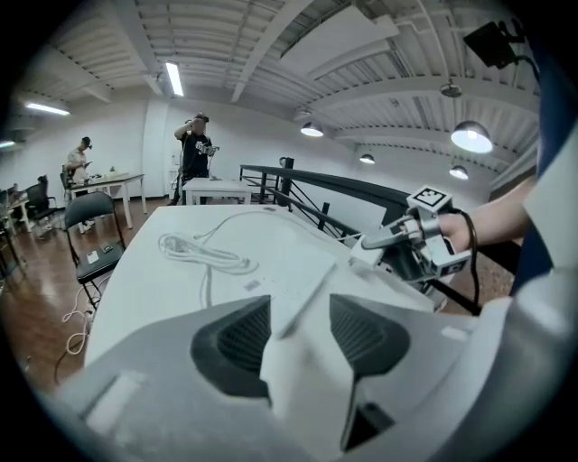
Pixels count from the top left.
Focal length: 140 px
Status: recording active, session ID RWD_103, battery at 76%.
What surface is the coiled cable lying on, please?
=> A white tabletop
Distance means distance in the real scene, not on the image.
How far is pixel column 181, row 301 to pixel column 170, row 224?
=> Best guess: 0.318 metres.
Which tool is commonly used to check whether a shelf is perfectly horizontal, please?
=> A spirit level
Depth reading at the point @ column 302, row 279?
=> The depth is 0.258 metres.
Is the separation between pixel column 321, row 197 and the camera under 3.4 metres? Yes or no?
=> no
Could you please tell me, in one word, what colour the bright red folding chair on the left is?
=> Black
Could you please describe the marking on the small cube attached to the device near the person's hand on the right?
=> It has a black and white square pattern that looks like a printed marker code.
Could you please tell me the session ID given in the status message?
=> RWD_103
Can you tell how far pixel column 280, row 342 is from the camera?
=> I'd say 0.138 metres.
